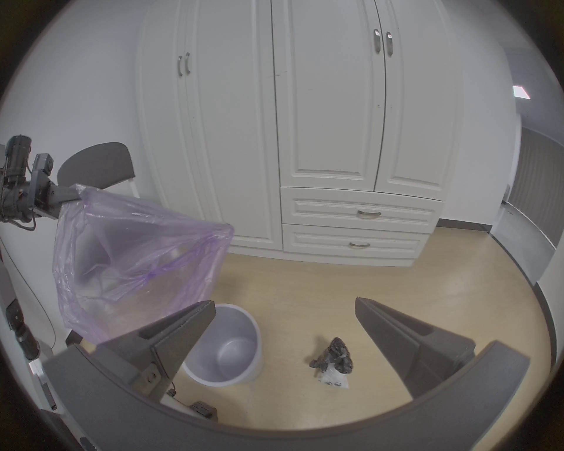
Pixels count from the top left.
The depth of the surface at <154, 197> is 35 in.
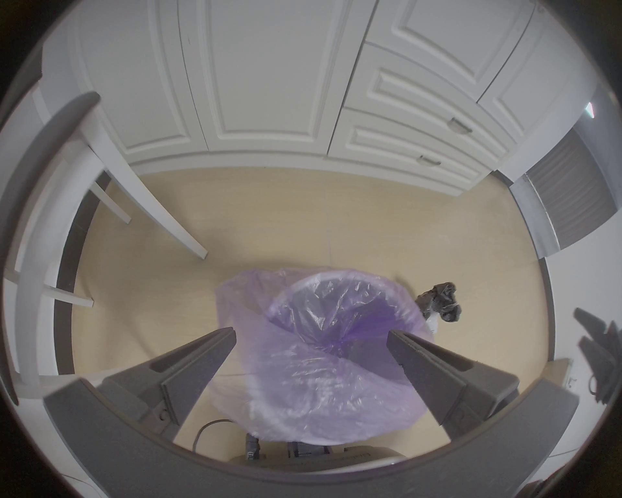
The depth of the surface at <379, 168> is 23 in.
